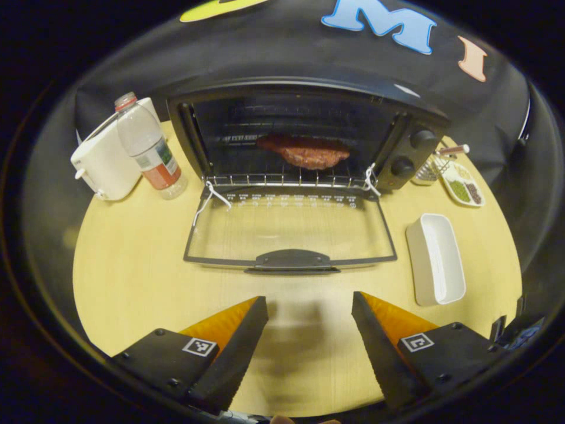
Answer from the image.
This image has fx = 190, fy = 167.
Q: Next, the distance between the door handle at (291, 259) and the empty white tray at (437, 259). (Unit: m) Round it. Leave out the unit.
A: 0.25
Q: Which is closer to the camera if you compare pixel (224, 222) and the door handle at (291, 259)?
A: door handle at (291, 259)
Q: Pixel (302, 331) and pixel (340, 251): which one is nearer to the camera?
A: pixel (302, 331)
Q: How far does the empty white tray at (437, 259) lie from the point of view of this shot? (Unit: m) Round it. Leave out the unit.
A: 0.23
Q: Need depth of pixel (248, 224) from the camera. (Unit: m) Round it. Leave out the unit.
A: 0.28
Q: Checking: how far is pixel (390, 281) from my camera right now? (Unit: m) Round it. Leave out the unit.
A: 0.23
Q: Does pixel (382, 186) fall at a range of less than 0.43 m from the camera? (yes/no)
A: Yes
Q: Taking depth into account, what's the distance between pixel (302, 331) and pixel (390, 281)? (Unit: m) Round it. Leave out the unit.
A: 0.15
